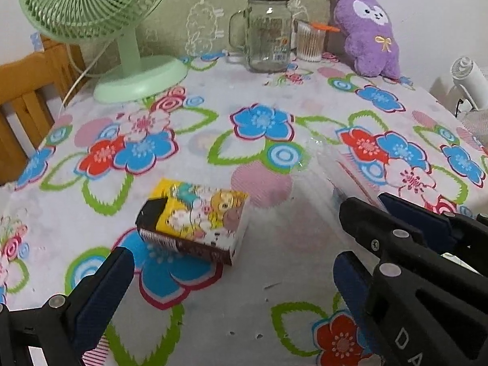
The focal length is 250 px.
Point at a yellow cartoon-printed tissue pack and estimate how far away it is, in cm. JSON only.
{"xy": [183, 217], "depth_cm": 16.8}
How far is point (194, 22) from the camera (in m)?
0.433
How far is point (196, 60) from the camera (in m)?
0.454
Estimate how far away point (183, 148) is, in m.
0.257
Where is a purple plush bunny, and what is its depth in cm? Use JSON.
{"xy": [366, 25], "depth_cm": 36.3}
